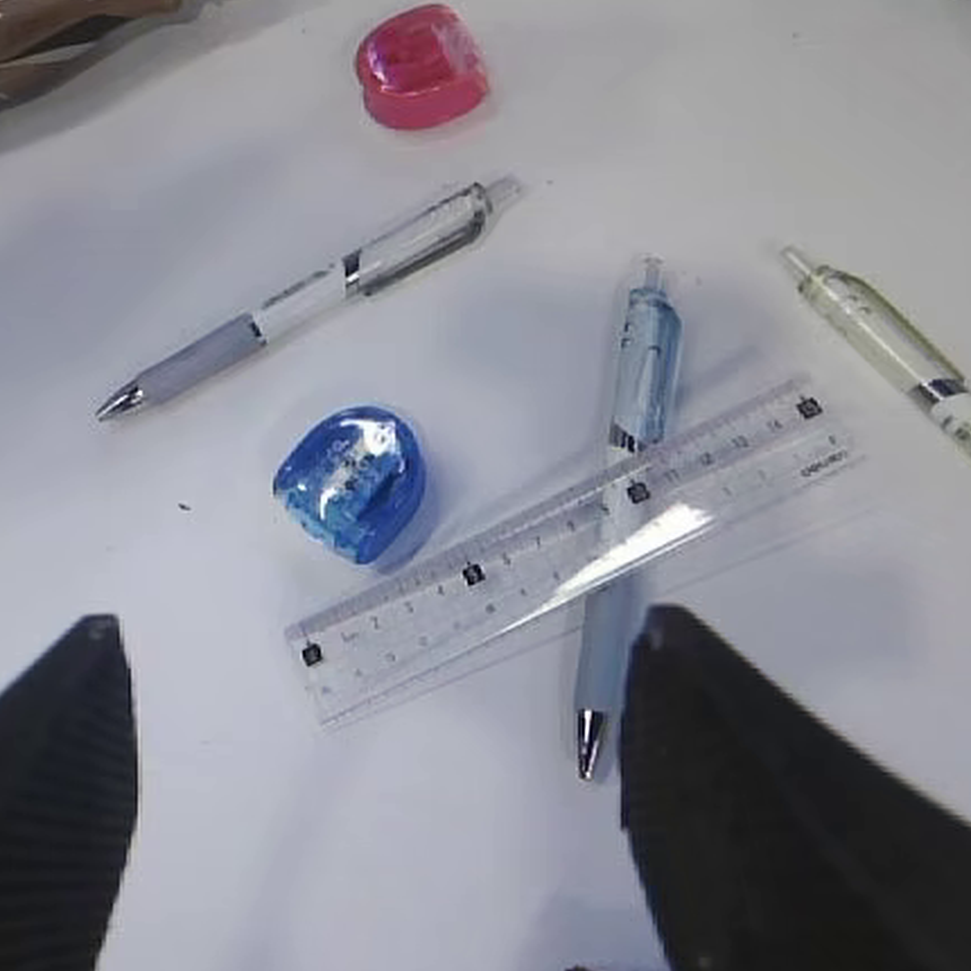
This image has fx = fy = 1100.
Input: With a barrier placed midway between the pink sharpener and the blue pen seen at 651,344, which side of it in the image, left or right, would the arm reach to grab the pink sharpener?
Output: left
Input: Scrolling through this picture from its upper end, which of the pink sharpener or the silver pen seen at 459,220 do you come across first?
Output: the pink sharpener
Input: If the gripper were directly over the blue pen seen at 651,344 but should be over the silver pen seen at 459,220, which way should it shift to correct the error, right or left?
Output: left
Input: Scanning this photo from top to bottom, which of the pink sharpener or the silver pen seen at 459,220 do you reach last?
Output: the silver pen
